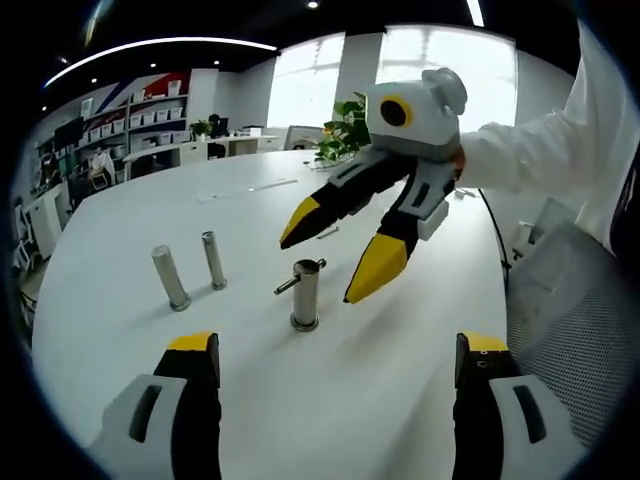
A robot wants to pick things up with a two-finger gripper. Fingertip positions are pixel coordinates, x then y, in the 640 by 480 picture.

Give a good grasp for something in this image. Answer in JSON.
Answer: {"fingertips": [[197, 263], [229, 256]]}

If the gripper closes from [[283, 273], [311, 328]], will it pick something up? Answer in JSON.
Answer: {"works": true}

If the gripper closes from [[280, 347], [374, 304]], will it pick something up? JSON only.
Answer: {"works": false, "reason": "misses"}

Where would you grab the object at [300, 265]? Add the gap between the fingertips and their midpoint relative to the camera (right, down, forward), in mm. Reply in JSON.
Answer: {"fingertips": [[270, 285], [338, 310]], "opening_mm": 61, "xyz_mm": [-25, 43, 165]}

